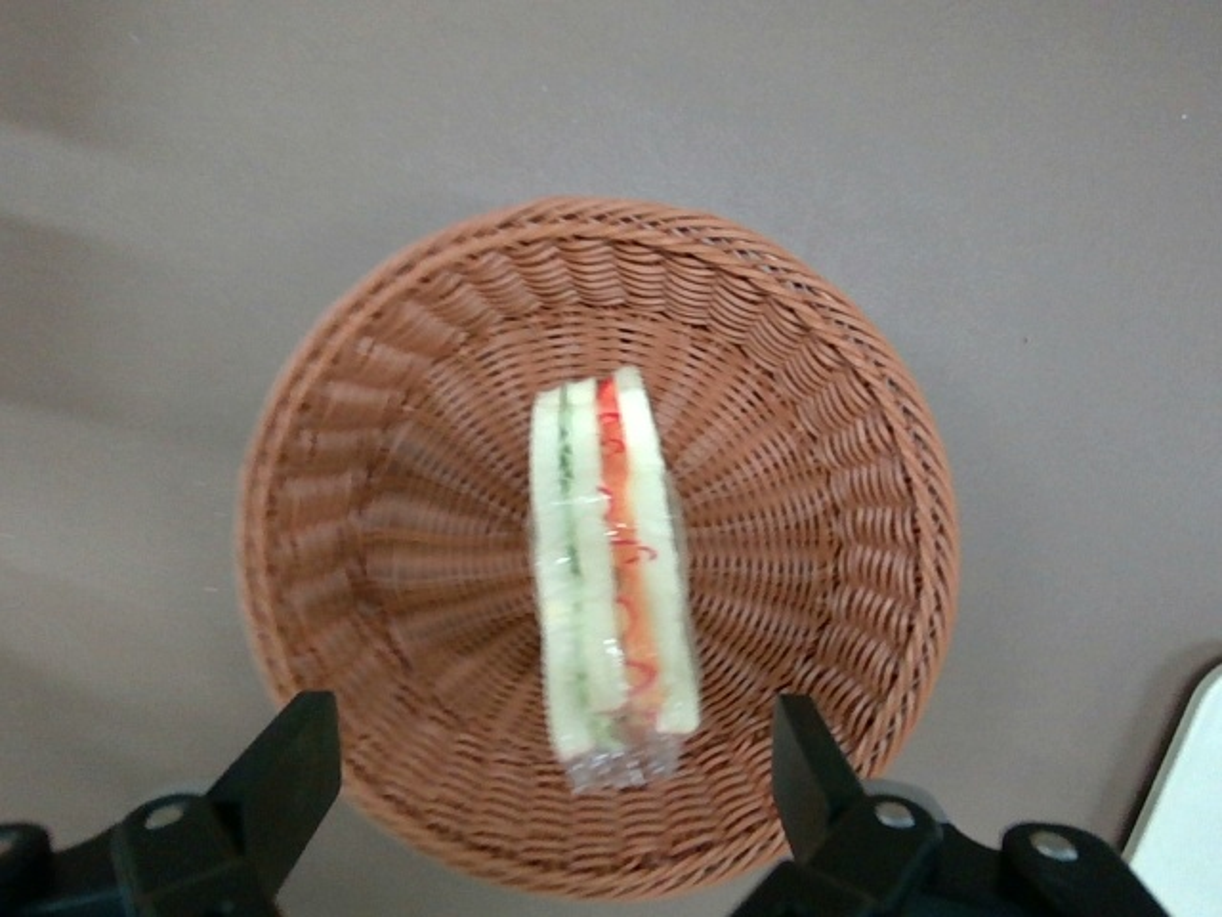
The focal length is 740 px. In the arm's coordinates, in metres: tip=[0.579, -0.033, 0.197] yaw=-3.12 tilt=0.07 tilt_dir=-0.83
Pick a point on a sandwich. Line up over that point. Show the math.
Sandwich: pixel (611, 575)
Going straight down, the gripper lands at: (590, 594)
Error right in the image ≈ 0.007 m
Error up in the image ≈ 0.006 m
Image right, in the arm's axes = (cos(yaw), sin(yaw)) = (cos(-3.12), sin(-3.12)) = (-1.000, -0.022)
Image up, in the arm's axes = (-sin(yaw), cos(yaw)) = (0.022, -1.000)
Move = error right · image right + error up · image up = 0.007 · (-1.000, -0.022) + 0.006 · (0.022, -1.000) = (-0.007, -0.006) m
Target = tip + move = (0.579, -0.033) + (-0.007, -0.006) = (0.572, -0.039) m
Distance to move = √((-0.007)² + (-0.006)²) = 0.009 m
Lined up before the move (within 0.02 m)? 0.009 < 0.02, so yes
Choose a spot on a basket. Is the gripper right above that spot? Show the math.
Basket: pixel (821, 516)
Going straight down, the gripper lands at: (590, 594)
Error right in the image ≈ 0.097 m
Error up in the image ≈ 0.010 m
Image right, in the arm's axes = (cos(yaw), sin(yaw)) = (cos(-3.12), sin(-3.12)) = (-1.000, -0.022)
Image up, in the arm's axes = (-sin(yaw), cos(yaw)) = (0.022, -1.000)
Move = error right · image right + error up · image up = 0.097 · (-1.000, -0.022) + 0.010 · (0.022, -1.000) = (-0.097, -0.012) m
Target = tip + move = (0.579, -0.033) + (-0.097, -0.012) = (0.482, -0.045) m
Distance to move = √((-0.097)² + (-0.012)²) = 0.098 m
Lined up (within 0.02 m)? 0.098 ≥ 0.02, so no
